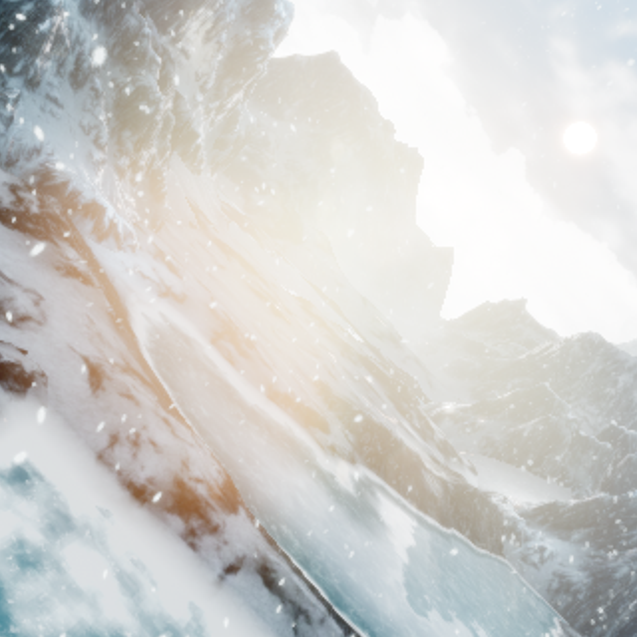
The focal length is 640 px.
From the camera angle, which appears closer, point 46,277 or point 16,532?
point 16,532

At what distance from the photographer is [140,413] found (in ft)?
31.0

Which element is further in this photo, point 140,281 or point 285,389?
point 285,389

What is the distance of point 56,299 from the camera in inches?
404

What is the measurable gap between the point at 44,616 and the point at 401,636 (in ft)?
25.7

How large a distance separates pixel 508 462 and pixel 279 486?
30317 mm

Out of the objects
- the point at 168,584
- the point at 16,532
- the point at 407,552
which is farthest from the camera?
the point at 407,552

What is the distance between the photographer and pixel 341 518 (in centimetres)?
1483

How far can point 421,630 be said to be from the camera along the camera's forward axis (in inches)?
531

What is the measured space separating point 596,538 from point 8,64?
29.0m

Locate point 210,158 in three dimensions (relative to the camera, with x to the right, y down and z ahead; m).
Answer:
(-6.05, -9.44, 37.27)

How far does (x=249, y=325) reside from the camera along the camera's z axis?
2113 cm

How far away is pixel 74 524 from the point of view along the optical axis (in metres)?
7.58

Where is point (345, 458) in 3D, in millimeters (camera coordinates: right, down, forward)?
(873, 3601, 17967)

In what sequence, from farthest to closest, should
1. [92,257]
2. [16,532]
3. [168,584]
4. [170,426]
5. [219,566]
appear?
1. [92,257]
2. [170,426]
3. [219,566]
4. [168,584]
5. [16,532]

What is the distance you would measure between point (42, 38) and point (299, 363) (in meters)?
12.2

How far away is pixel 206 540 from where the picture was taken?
8691mm

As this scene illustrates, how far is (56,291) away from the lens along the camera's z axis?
10473 mm

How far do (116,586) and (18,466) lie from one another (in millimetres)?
1582

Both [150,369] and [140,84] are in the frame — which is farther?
[140,84]

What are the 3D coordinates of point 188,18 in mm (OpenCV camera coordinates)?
(-6180, -14517, 30213)

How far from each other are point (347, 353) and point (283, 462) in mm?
18107

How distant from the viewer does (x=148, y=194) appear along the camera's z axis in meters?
20.2
